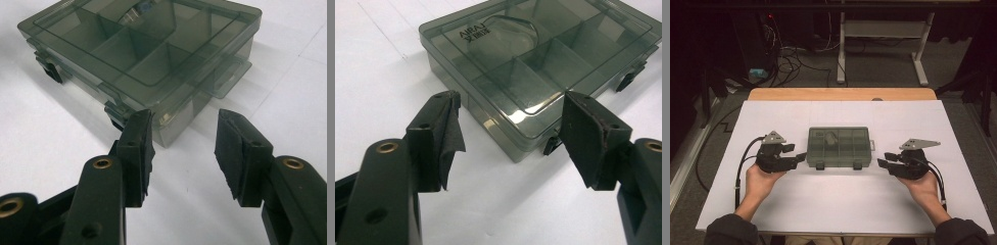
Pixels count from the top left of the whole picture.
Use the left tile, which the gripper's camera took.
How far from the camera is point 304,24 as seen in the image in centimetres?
22.8

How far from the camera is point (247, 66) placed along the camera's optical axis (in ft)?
0.53

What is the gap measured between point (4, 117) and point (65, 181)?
0.365 feet

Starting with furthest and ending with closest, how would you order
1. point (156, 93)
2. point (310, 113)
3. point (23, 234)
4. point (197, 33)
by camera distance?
point (197, 33), point (310, 113), point (156, 93), point (23, 234)

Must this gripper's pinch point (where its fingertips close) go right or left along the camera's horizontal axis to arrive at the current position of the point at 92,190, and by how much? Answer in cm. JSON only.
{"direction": "left", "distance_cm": 3.0}

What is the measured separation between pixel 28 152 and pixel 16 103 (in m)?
0.07

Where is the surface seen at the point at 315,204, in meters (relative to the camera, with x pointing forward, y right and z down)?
(0.053, 0.037, 0.020)

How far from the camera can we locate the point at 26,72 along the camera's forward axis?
0.862ft

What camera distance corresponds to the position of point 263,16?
0.810 ft

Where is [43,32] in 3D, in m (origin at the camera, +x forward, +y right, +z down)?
(0.217, -0.117, -0.088)

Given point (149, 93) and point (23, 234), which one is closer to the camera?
point (23, 234)

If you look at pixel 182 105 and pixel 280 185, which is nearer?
pixel 280 185

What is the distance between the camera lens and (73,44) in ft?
0.63

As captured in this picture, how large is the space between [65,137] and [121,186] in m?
0.15

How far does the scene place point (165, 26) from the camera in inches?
9.56

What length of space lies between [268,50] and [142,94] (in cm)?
14.7

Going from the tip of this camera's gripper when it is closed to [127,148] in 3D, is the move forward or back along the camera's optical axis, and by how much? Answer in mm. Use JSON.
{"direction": "back", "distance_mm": 38}

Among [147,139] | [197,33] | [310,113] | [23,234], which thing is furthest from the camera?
[197,33]

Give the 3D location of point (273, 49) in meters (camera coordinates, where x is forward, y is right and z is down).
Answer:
(0.216, 0.108, -0.072)

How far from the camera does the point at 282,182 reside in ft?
0.20

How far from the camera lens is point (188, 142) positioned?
0.17 meters

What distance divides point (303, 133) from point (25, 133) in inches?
9.33

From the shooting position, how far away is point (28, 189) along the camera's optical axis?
6.90 inches

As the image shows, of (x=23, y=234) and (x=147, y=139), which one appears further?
(x=147, y=139)

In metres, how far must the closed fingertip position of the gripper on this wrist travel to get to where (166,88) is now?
0.04

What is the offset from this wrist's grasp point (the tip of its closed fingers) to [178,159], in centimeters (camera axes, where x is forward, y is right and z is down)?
(5.5, 0.0, 2.2)

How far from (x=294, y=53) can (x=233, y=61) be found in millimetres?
85
